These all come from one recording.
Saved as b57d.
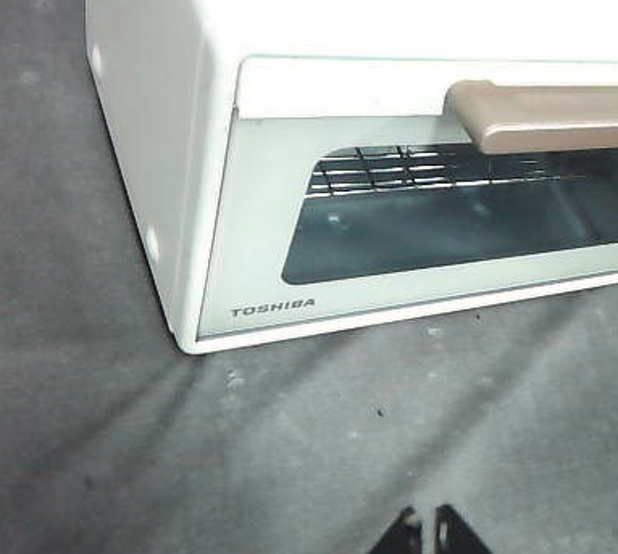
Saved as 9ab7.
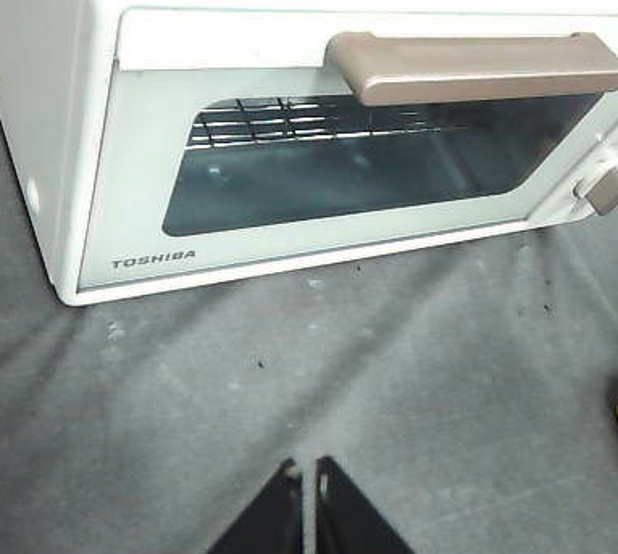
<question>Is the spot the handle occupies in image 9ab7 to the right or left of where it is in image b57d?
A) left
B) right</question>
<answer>A</answer>
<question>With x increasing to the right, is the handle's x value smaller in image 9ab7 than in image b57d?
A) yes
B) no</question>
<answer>A</answer>
